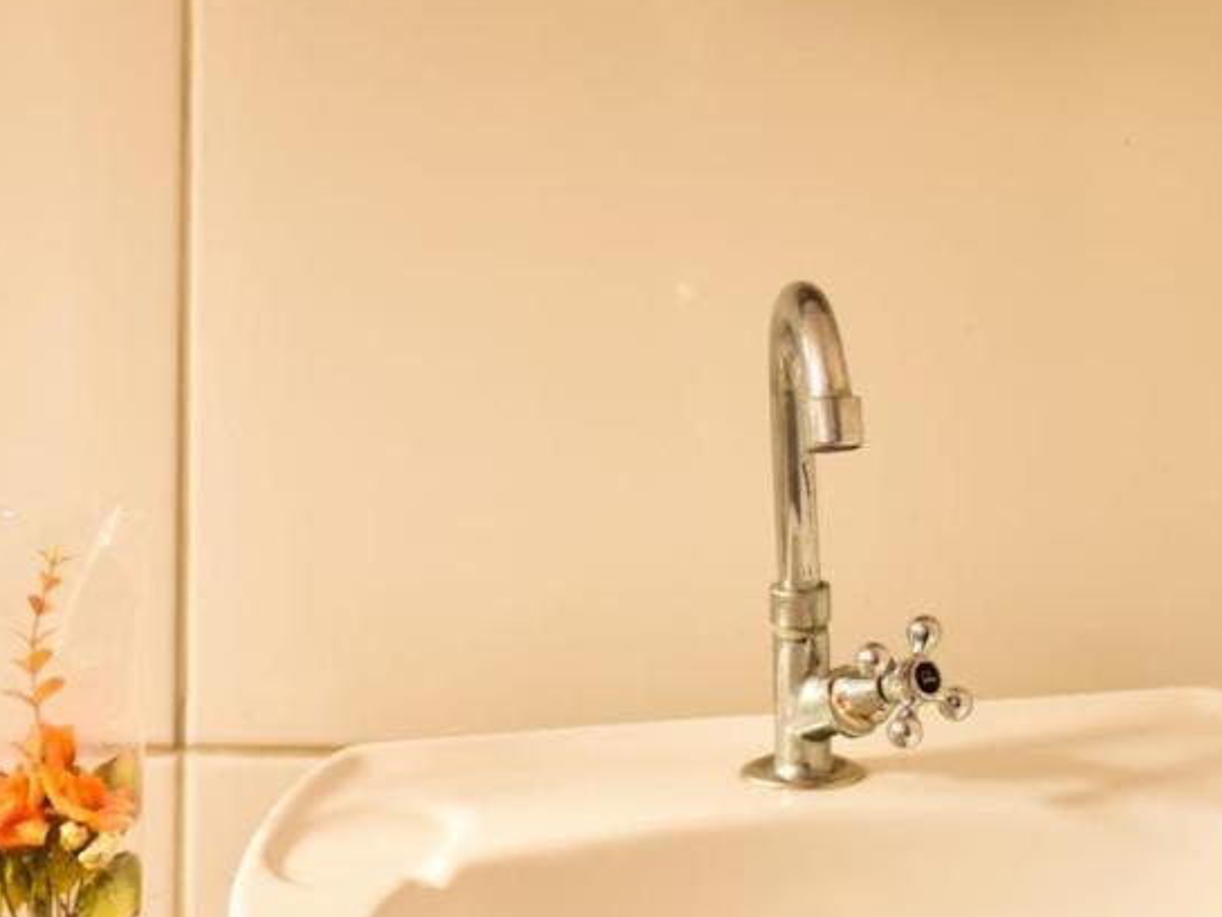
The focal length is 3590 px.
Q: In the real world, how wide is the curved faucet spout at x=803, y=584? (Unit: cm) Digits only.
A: 6.3
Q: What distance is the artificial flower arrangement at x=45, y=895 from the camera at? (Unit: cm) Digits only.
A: 128.1
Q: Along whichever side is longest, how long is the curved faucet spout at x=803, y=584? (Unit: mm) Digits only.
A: 184
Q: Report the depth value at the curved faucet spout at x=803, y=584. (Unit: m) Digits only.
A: 1.325
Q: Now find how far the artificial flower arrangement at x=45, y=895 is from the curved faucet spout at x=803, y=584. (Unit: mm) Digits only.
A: 301
